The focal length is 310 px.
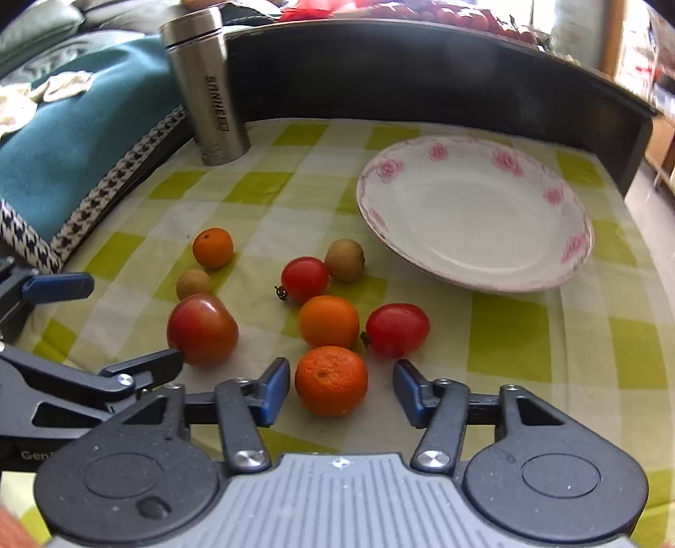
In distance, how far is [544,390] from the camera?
0.147 m

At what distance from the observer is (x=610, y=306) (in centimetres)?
16.9

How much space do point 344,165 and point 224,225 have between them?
13.3 centimetres

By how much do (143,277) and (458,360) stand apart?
24.4 centimetres

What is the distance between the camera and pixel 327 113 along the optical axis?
1.188ft

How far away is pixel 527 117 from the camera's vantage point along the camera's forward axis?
0.935 feet

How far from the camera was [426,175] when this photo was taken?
0.256 m

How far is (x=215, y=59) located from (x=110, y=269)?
0.232 meters

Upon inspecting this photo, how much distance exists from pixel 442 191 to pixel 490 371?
0.157 metres

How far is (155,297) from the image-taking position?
211mm

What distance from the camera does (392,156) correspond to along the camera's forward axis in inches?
9.69

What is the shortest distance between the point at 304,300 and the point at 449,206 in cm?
13.9

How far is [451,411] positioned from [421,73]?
14.07 inches

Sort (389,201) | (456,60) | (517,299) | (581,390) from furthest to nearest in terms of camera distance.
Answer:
1. (456,60)
2. (389,201)
3. (517,299)
4. (581,390)

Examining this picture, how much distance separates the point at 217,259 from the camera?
0.215m

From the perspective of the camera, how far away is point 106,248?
0.825 feet

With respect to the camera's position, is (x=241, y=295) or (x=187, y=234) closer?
(x=241, y=295)

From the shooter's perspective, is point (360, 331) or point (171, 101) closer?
point (360, 331)

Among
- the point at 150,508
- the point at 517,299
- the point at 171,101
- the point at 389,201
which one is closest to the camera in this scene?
the point at 150,508

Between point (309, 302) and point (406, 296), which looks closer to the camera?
point (309, 302)

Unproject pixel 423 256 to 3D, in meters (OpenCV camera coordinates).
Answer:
(0.054, -0.024, 0.201)

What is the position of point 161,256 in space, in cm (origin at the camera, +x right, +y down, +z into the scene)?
(-15.4, -3.1, 23.7)

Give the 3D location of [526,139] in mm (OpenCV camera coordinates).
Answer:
(228, -189, 303)
